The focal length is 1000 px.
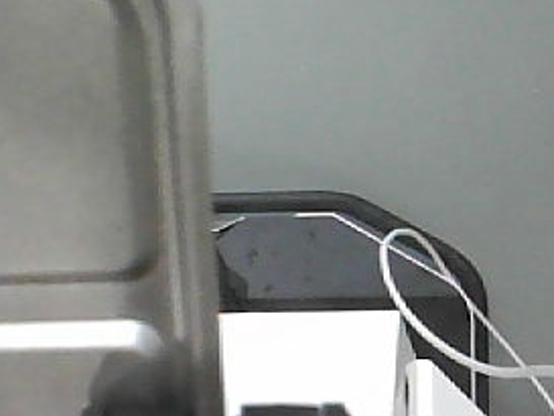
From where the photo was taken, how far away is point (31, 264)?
5.19 inches

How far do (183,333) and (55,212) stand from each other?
23 millimetres

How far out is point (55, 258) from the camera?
13.1 cm

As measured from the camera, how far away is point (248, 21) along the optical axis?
41.64 inches

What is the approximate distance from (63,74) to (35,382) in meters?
0.044

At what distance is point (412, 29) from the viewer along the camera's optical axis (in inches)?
37.26

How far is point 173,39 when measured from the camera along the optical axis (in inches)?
4.55

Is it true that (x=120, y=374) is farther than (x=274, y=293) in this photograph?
No

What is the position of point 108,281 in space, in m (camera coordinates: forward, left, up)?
(0.133, 0.023, -0.010)

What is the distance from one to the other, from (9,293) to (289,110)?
0.841 meters

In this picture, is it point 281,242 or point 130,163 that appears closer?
point 130,163

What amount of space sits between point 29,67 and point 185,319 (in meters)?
0.037

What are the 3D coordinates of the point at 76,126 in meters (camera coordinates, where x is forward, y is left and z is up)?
(0.124, 0.025, 0.010)

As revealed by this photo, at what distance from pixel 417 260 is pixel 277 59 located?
0.231 meters

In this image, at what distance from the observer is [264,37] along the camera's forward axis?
103.3 cm

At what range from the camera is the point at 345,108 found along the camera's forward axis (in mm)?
1042

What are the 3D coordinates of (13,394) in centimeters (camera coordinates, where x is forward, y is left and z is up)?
(13.7, 3.7, -2.6)

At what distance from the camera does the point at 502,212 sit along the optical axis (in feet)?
3.425

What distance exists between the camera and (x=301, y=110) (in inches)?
37.05

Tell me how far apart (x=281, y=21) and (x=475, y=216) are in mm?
286

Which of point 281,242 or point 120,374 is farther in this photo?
point 281,242
